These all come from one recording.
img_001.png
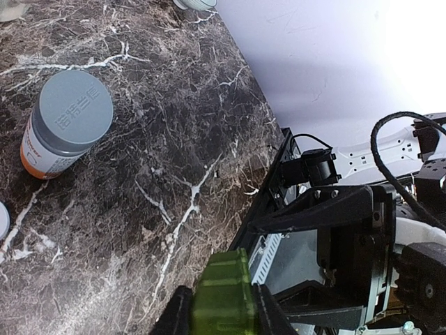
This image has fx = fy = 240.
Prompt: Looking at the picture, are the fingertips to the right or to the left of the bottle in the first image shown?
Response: right

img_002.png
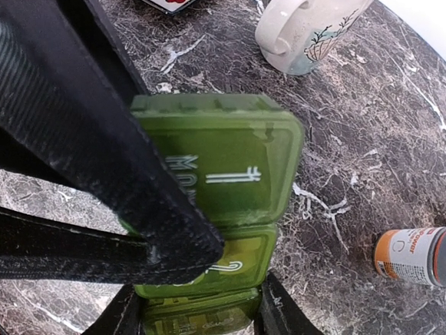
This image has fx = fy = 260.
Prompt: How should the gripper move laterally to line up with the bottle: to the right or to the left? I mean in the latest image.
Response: right

